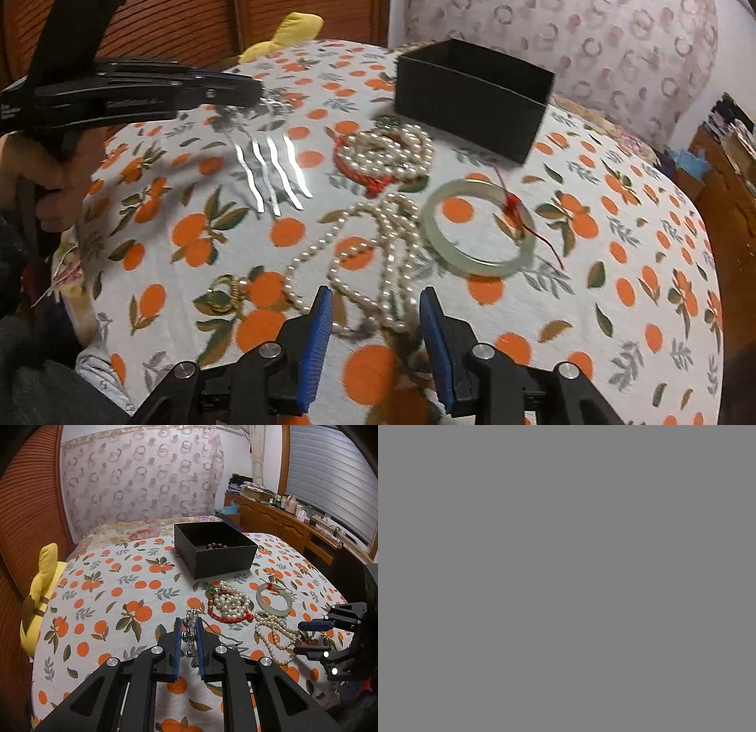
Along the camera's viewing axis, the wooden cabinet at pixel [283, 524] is 120.6 centimetres out.
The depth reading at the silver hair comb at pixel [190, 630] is 11.3 centimetres.
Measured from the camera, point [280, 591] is 24.1 centimetres away.
